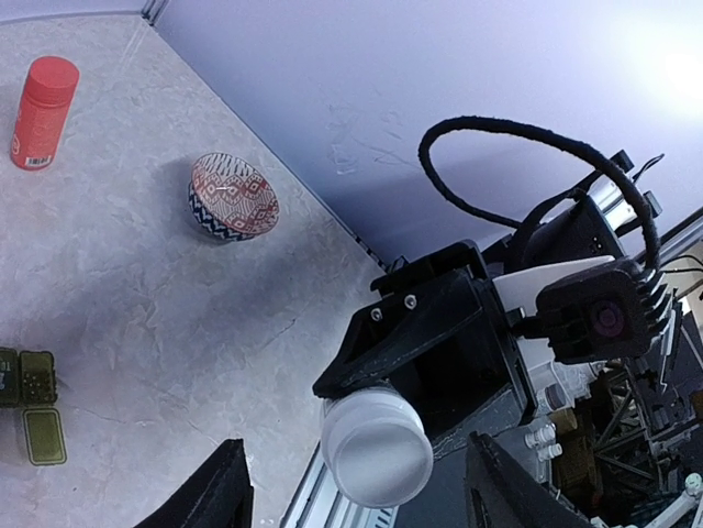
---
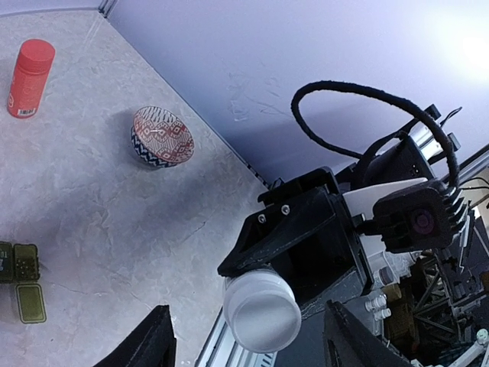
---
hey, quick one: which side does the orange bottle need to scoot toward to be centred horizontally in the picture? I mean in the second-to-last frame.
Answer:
right
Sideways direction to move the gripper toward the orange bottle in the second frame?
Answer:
left
